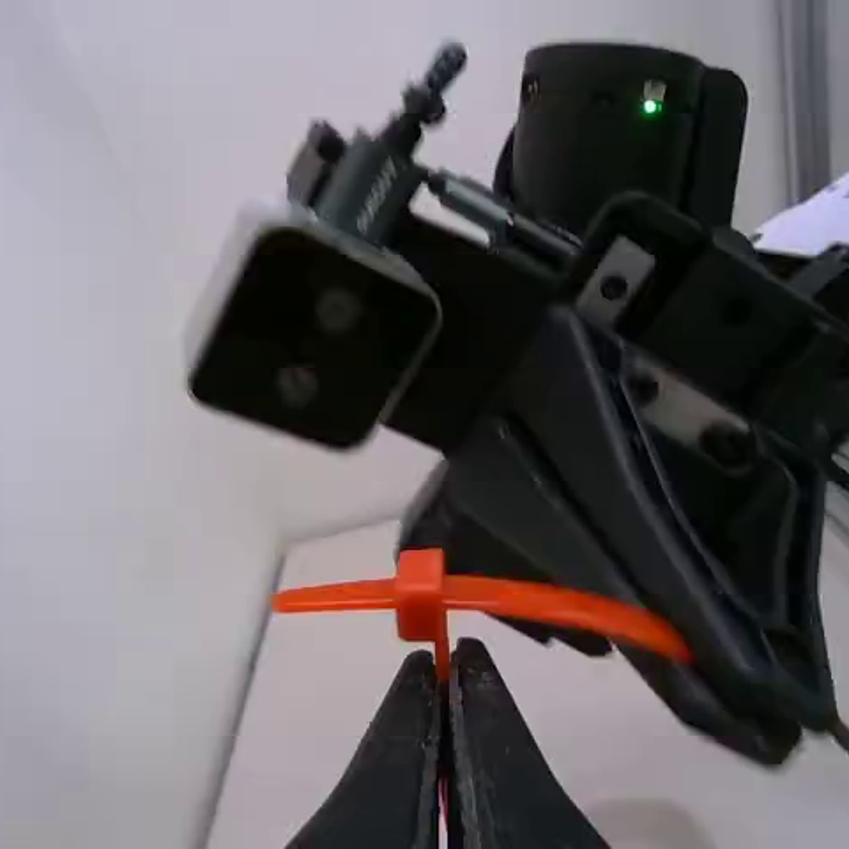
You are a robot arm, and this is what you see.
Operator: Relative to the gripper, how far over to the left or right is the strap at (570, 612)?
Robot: 0.016m to the right
